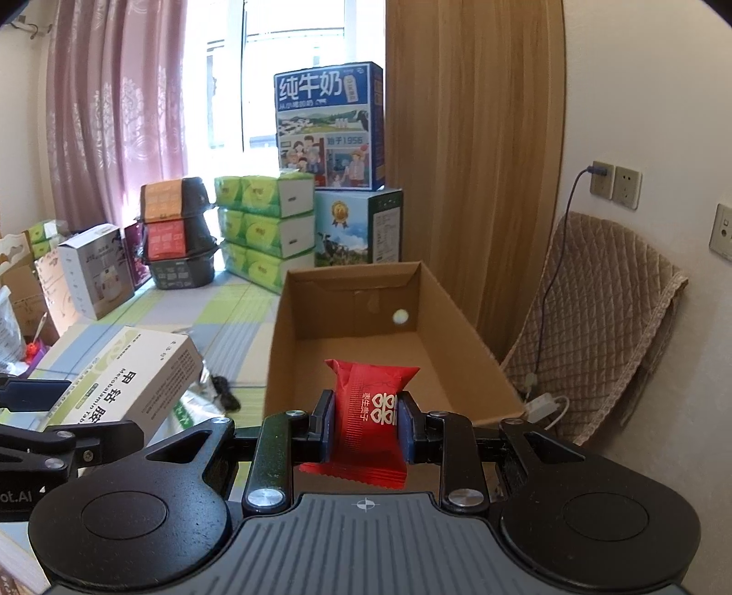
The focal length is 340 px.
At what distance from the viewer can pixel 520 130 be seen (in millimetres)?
723

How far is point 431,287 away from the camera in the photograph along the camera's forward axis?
486 millimetres

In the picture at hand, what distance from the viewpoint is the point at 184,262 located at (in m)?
0.70

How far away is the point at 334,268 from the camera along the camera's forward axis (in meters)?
0.51

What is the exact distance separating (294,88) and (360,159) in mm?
218

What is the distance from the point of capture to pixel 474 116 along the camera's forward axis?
701 millimetres

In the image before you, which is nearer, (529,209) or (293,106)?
(293,106)

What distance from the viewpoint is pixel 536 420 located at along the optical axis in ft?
2.29

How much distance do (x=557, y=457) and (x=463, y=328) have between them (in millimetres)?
317

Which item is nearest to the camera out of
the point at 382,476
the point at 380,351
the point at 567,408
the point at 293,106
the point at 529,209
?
the point at 382,476

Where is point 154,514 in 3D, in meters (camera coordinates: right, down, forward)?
(-0.037, 0.035, 0.045)

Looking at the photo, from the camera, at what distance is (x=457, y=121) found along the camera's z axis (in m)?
0.71

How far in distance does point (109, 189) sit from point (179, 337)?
1804 mm

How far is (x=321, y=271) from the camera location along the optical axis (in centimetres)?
51.0

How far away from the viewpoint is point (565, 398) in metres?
0.67

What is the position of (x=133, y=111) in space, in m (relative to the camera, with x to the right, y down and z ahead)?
(-1.150, -1.020, 1.193)

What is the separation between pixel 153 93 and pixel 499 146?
157.6 centimetres

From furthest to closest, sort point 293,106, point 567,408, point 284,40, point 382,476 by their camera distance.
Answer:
point 284,40, point 567,408, point 293,106, point 382,476

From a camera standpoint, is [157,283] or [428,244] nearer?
[157,283]

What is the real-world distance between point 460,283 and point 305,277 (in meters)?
0.55

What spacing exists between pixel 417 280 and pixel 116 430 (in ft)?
1.56

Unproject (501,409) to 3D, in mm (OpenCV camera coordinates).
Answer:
(126, 85, 289)

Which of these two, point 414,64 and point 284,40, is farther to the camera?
point 284,40
